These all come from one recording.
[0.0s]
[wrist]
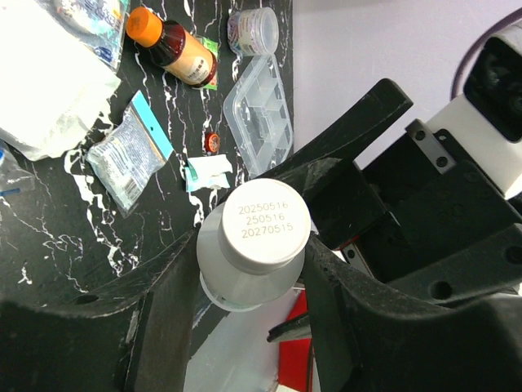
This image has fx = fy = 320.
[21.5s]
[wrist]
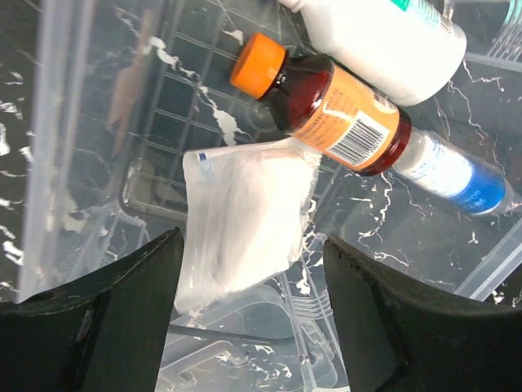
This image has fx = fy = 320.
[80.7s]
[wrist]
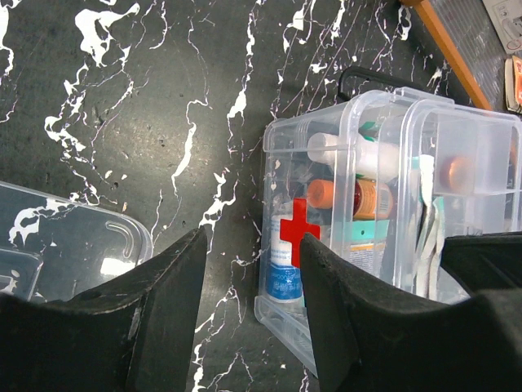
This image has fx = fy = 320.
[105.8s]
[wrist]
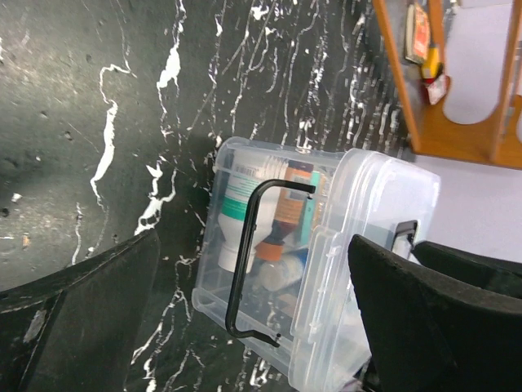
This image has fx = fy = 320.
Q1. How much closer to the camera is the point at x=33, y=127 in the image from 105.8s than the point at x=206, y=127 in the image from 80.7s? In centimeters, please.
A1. 12.1 cm.

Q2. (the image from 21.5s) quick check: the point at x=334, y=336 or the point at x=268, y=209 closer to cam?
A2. The point at x=268, y=209.

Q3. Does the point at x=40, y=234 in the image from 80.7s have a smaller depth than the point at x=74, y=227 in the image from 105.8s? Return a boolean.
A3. False

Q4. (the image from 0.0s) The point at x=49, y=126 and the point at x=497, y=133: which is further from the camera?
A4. The point at x=49, y=126.

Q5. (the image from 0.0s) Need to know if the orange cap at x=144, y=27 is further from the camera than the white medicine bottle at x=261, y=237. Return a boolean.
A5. True

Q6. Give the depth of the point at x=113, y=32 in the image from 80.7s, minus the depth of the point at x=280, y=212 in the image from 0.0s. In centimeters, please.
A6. 13.9 cm.

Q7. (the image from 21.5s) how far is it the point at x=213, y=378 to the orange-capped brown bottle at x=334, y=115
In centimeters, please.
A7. 30.8 cm.

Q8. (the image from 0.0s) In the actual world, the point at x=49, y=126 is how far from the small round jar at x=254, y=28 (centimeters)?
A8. 29.7 cm.

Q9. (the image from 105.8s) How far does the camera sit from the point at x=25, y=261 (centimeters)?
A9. 17.2 cm.

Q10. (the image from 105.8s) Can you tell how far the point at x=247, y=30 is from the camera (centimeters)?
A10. 25.5 cm.

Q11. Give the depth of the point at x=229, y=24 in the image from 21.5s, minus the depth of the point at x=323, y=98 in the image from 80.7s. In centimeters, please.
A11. -16.3 cm.

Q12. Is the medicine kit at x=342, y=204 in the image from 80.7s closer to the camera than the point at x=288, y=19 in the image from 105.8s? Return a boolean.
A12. True

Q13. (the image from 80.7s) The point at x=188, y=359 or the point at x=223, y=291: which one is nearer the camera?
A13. The point at x=188, y=359.

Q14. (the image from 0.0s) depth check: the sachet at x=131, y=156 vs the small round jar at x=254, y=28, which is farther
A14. The small round jar.

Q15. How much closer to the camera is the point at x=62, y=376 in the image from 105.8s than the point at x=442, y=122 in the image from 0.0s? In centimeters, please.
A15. 10.1 cm.

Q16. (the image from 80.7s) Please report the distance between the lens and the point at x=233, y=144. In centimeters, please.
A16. 29.4 cm.

